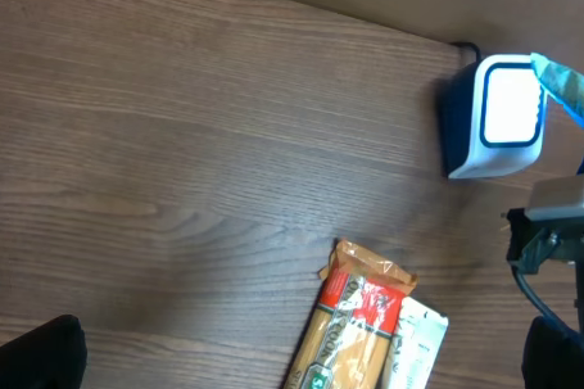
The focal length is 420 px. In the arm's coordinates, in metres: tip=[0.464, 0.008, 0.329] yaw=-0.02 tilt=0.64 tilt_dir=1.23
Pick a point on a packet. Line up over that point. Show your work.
Packet: pixel (331, 378)
Going straight down, the gripper lands at: (217, 274)
Offset right in the picture ≈ 0.110 m
Offset up in the picture ≈ -0.097 m
Picture right, in the arm's axes = (cos(yaw), sin(yaw)) = (cos(-0.02), sin(-0.02)) = (1.000, -0.020)
Picture up, in the arm's axes = (-sin(yaw), cos(yaw)) = (0.020, 1.000)
Move = offset right × picture right + offset up × picture up = 0.110 × (1.000, -0.020) + (-0.097) × (0.020, 1.000) = (0.108, -0.099) m
New position = tip + move = (0.464, 0.008) + (0.108, -0.099) = (0.572, -0.091) m
Distance to move = √(0.108² + (-0.099)²) = 0.147 m
Lined up before moving (within 0.02 m)? 0.147 ≥ 0.02, so no
